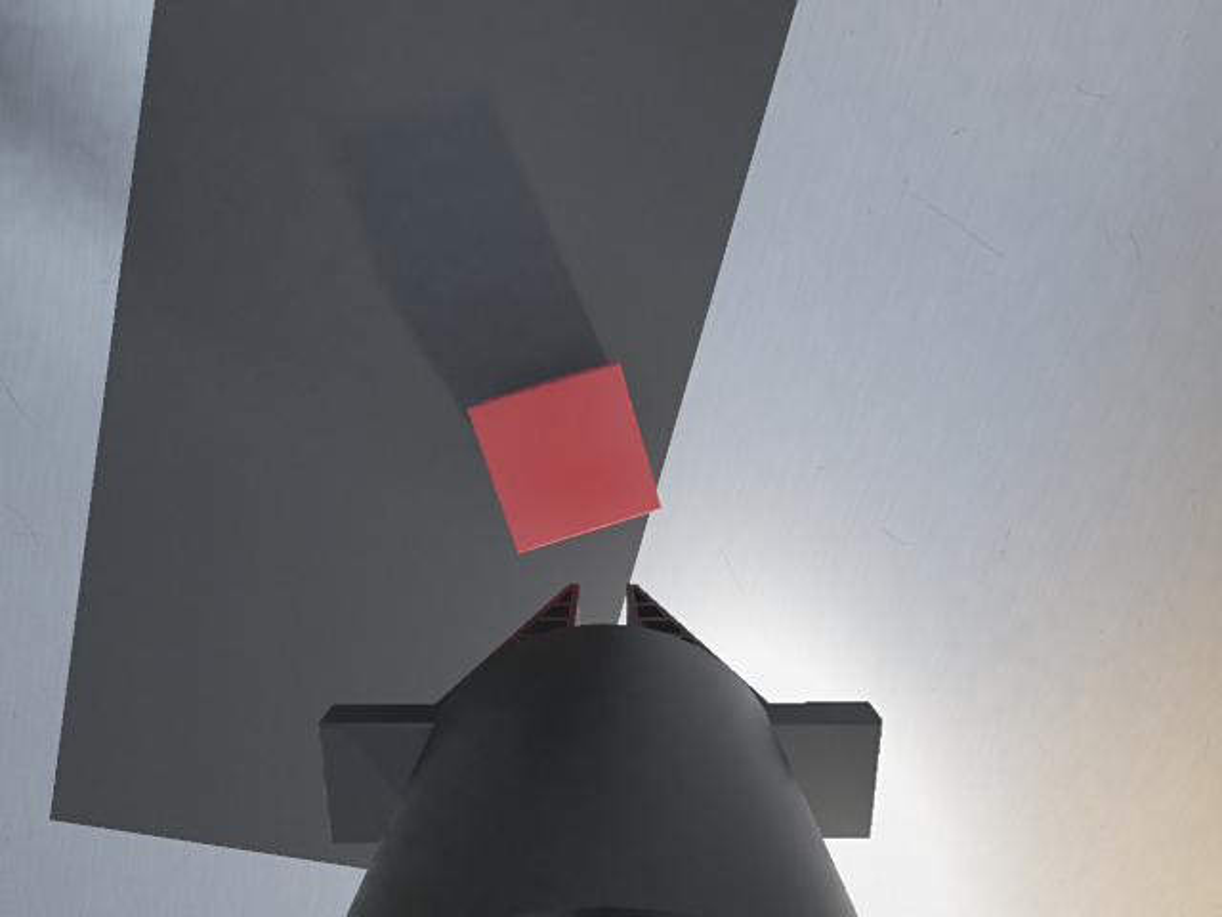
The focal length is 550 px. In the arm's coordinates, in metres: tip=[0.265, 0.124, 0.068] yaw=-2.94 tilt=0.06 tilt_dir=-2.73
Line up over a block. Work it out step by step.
Block: at (566, 455)
Where the gripper would land: (589, 506)
Error right in the image: about -0.010 m
Error up in the image: about 0.035 m
Image right, in the arm's axes = (cos(yaw), sin(yaw)) = (cos(-2.94), sin(-2.94)) = (-0.980, -0.200)
Image up, in the arm's axes = (-sin(yaw), cos(yaw)) = (0.200, -0.980)
Move = error right * image right + error up * image up = -0.010 * (-0.980, -0.200) + 0.035 * (0.200, -0.980) = (0.017, -0.032) m
New position = tip + move = (0.265, 0.124) + (0.017, -0.032) = (0.282, 0.092) m
Length of the move = sqrt(0.017^2 + (-0.032)^2) = 0.036 m
Lined up before the move (within 0.02 m)? 0.036 >= 0.02, so no
